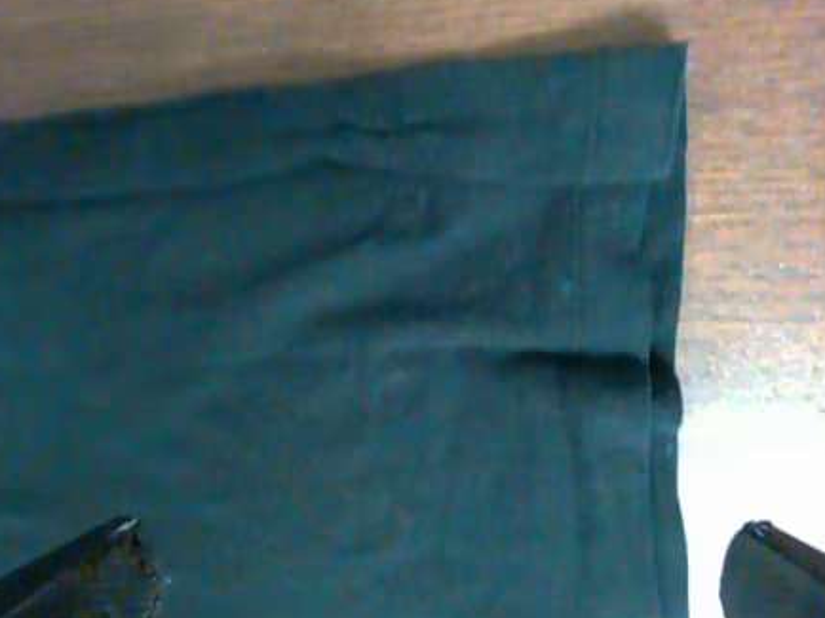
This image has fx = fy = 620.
Q1. How much farther forward along the gripper's axis is the black garment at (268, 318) than the fingertips in centimeters?
A1. 11.8

Q2. Should you shift left or right to be lined up with the black garment?
A2. left

